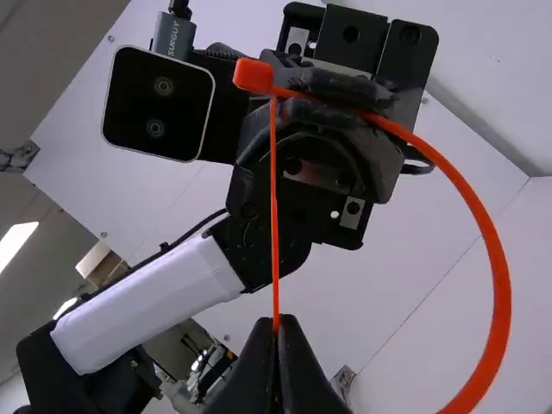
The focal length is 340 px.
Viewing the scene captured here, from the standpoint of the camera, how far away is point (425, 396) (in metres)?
0.579

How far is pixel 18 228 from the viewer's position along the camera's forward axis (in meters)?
2.453

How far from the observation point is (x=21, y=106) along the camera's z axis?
1.795 meters

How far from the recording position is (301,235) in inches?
6.44

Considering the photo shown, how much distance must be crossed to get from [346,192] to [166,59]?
93mm

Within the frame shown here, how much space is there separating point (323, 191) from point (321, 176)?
20mm

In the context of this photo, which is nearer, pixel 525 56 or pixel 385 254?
pixel 525 56

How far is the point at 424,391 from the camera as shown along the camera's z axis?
0.589 meters

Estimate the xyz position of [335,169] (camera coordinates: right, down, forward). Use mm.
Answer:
(23, -17, 136)

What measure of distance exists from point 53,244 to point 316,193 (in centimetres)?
330.7

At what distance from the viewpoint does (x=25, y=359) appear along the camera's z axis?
0.918 feet

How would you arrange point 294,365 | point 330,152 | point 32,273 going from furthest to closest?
point 32,273 → point 330,152 → point 294,365

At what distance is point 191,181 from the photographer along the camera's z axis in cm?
80.2

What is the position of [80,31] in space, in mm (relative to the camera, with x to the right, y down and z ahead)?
(-1062, -971, 1809)

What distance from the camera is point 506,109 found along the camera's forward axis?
0.677 m

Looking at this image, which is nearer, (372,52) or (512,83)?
(372,52)

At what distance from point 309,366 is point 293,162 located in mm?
88

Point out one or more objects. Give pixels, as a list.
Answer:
- cable tie (274, 216)
- strap (501, 285)
